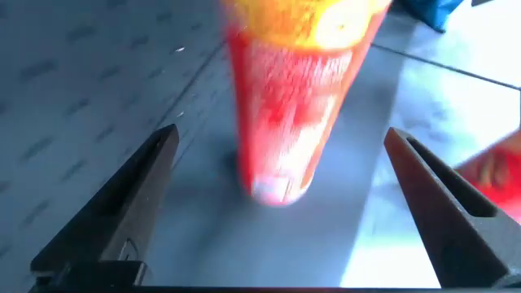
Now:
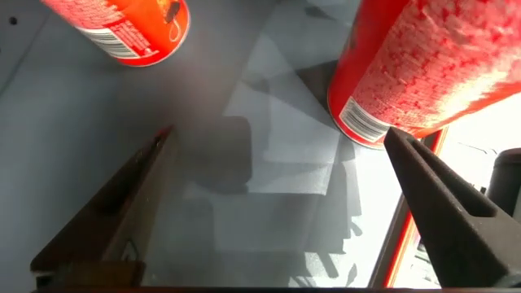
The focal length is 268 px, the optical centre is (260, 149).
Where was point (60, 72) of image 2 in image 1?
[204, 201]
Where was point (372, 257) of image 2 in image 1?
out of view
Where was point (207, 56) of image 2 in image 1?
[333, 195]
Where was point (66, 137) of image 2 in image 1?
[212, 266]
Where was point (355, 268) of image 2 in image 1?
out of view
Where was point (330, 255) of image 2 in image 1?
out of view
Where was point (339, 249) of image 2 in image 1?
out of view
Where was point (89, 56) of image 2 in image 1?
[230, 188]
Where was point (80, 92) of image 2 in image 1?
[223, 221]
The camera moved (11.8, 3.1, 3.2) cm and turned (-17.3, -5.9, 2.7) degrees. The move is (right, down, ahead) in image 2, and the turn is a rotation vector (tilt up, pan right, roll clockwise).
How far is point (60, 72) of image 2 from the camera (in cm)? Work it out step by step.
In image 1: (204, 201)
Lens distortion: small
Corrected for the turn = (204, 201) rotated by (17.3, 5.9, -2.7) degrees = (234, 121)
Shift in x = 234 - 60 = 174 px
Pixels from centre = 234 - 260 = -26 px
Depth = (focal length * move right - pixels from centre * move ahead) / shift = (268 * 11.8 - (-26) * 3.2) / 174 = (3162.4 - (-83.2)) / 174 = 3245.6 / 174 = 18.7 cm
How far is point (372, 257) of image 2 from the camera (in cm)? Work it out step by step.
In image 1: out of view, so can't triangulate
Depth by eye ~ 15.2 cm
